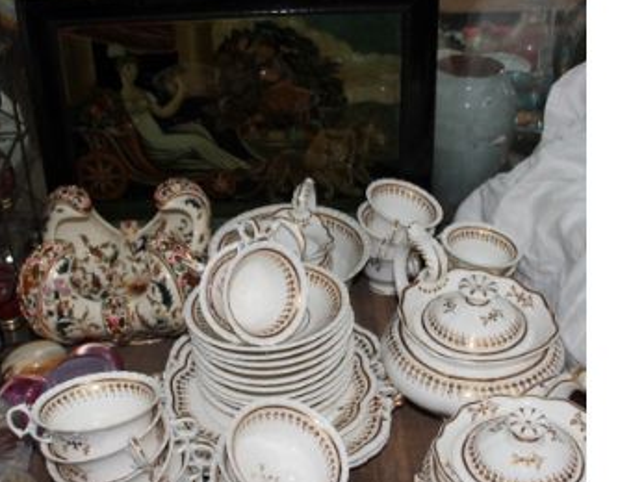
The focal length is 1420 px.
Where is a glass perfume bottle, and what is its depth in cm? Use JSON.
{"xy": [535, 32], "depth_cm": 150.4}
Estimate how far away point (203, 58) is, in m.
1.393
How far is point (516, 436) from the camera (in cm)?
104.0
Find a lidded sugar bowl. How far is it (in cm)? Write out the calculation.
Position in the image: (466, 334)
Edges: (398, 308), (561, 369)
Span in pixels = sqrt((561 - 398)^2 + (369 - 308)^2) = 174 px
Actual span: about 14.3 cm
Depth = focal length * actual span / span in pixels = 1420 * 14.3 / 174 = 116.7 cm
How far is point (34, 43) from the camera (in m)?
1.380
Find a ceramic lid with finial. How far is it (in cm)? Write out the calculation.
Position in the image: (477, 317)
Edges: (399, 308), (557, 329)
Span in pixels = sqrt((557 - 399)^2 + (329 - 308)^2) = 159 px
Actual span: about 13.1 cm
Depth = focal length * actual span / span in pixels = 1420 * 13.1 / 159 = 117.0 cm
